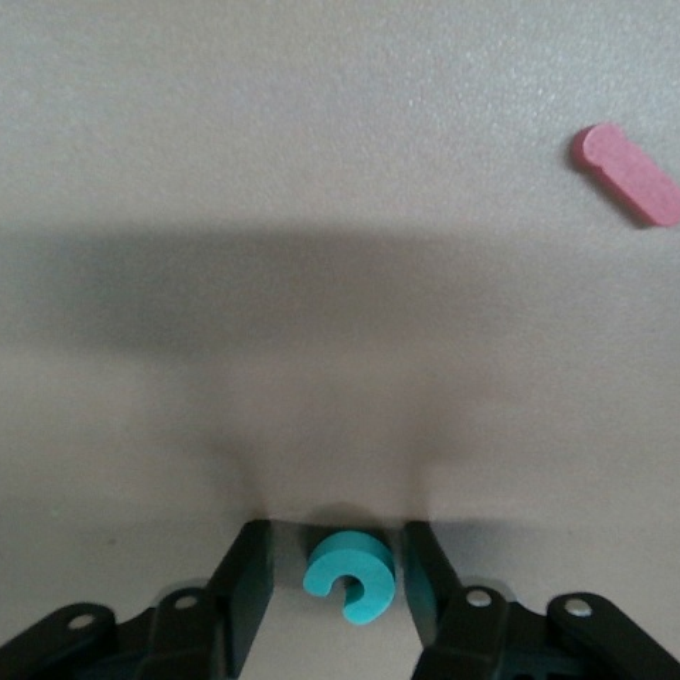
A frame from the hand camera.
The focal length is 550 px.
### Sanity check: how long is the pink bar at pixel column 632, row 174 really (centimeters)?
3.1 cm

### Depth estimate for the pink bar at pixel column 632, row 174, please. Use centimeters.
11.9 cm

